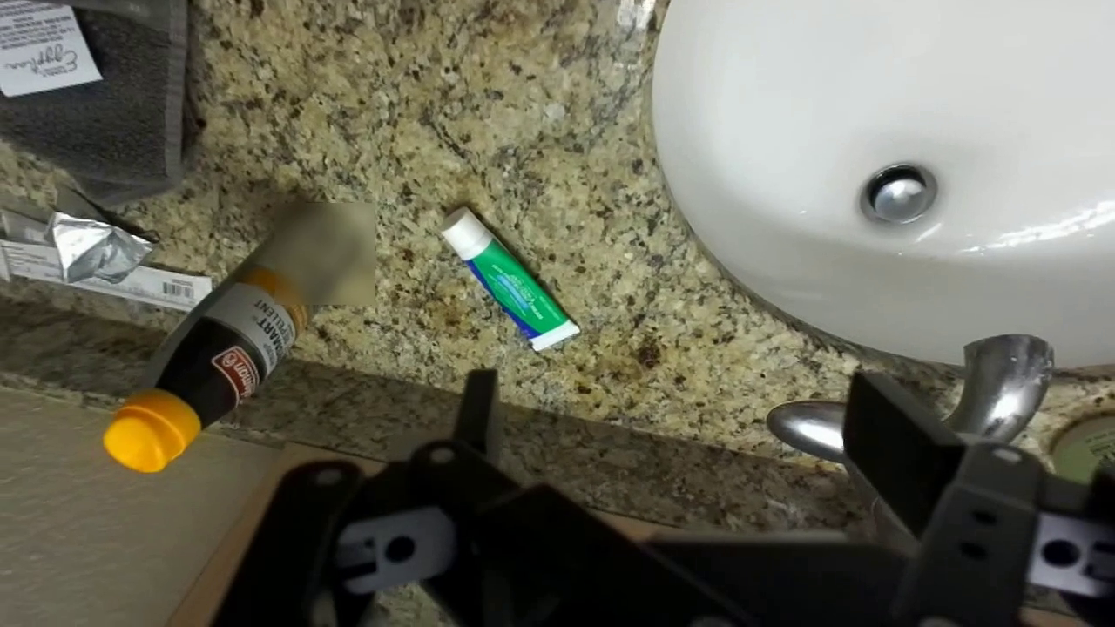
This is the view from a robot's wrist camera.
<question>If the cap at (152, 429) is dragged toward the tube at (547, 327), which side of the cap at (152, 429) trails, left or right?
(A) right (B) left</question>
<answer>B</answer>
<question>Suppose scene points in front of the lens get negative z values. Which object's z is the maximum of the two, the tube or the cap at (152, 429)?
(A) the tube (B) the cap</question>
<answer>B</answer>
<question>Keeping the tube visible while masking the cap at (152, 429), from which side of the image should a card slide in: left or right?
(A) right (B) left</question>
<answer>B</answer>
<question>When painting this scene from back to front, would the cap at (152, 429) be painted after the tube?
(A) no (B) yes</question>
<answer>B</answer>
<question>If detections are sorted by top-left-origin y in ascending order, which comes first, the cap at (152, 429) or the tube?
(A) the cap (B) the tube</question>
<answer>B</answer>
